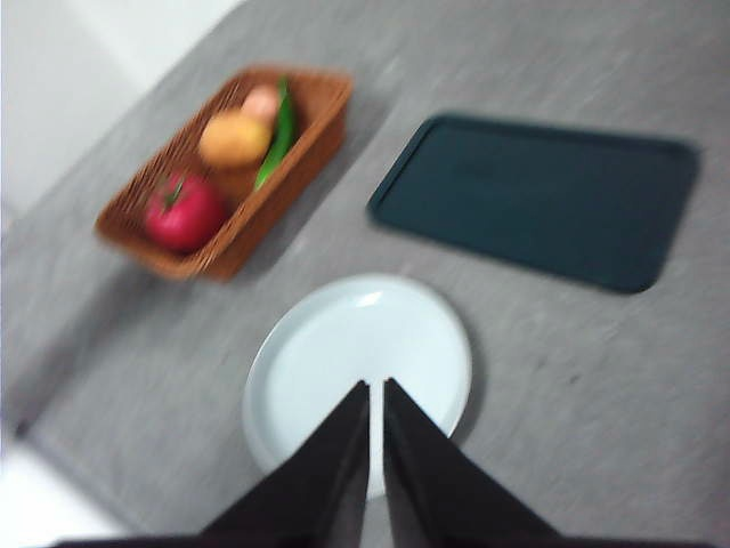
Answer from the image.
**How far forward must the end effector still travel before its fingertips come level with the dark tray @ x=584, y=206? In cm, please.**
32.6

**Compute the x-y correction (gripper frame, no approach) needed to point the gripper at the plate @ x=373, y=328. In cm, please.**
0.1 to the left / 13.2 down

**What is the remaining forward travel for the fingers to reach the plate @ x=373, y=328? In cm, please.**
29.0

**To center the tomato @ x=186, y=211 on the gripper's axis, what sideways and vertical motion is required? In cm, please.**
18.5 to the left / 5.6 down

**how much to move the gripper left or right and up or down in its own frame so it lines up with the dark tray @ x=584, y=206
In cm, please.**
17.9 to the right / 3.4 down

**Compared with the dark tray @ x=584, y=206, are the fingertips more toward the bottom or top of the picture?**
bottom

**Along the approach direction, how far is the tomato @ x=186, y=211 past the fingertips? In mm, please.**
392

